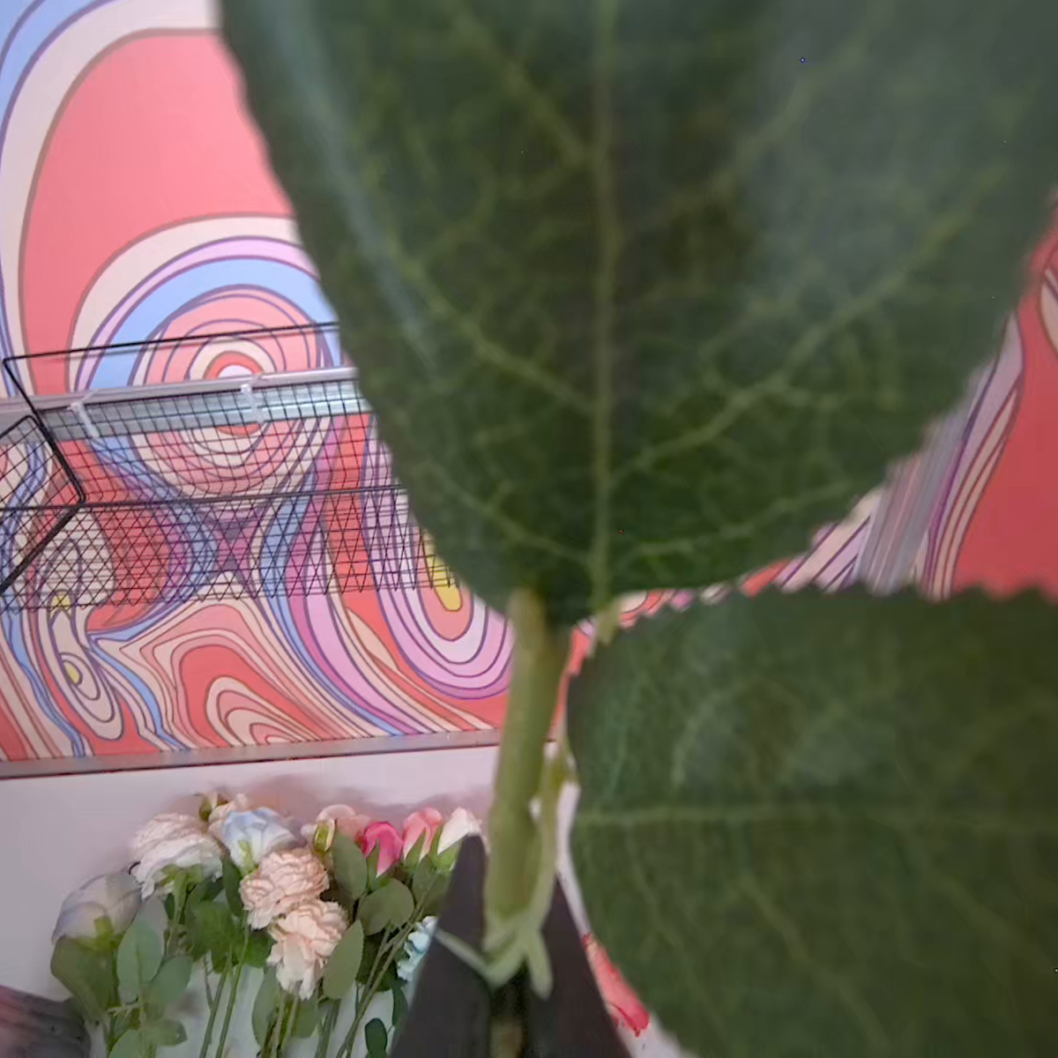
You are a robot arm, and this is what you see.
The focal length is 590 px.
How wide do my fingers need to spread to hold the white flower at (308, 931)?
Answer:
6.0 centimetres
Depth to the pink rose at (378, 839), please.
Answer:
61.6 centimetres
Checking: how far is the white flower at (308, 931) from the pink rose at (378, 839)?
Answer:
10.3 centimetres
